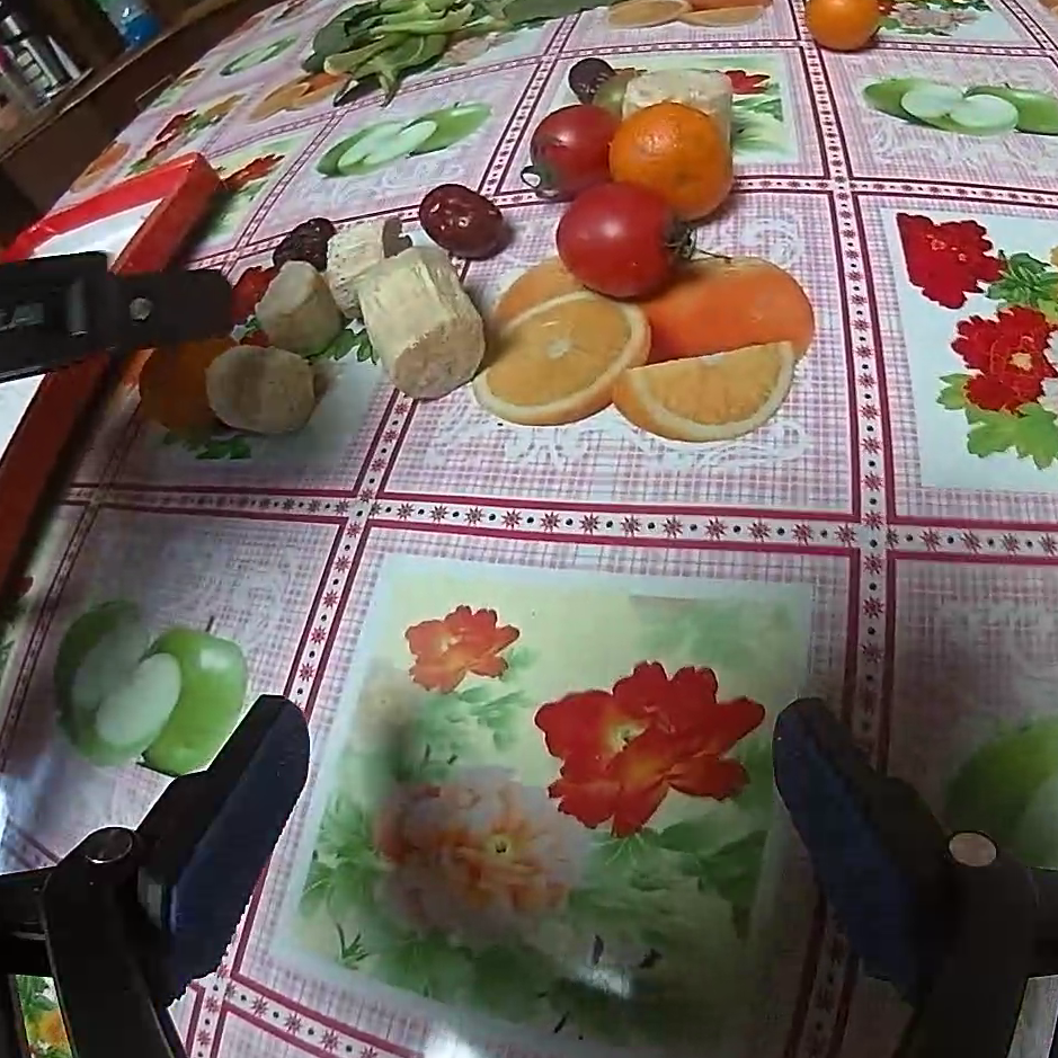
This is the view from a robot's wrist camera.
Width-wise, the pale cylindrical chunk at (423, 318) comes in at 0.03 m.
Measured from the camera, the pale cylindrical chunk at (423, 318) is 0.17 m away.
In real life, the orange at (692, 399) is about 0.04 m long.
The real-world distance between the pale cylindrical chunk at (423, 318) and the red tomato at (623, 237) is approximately 0.05 m.
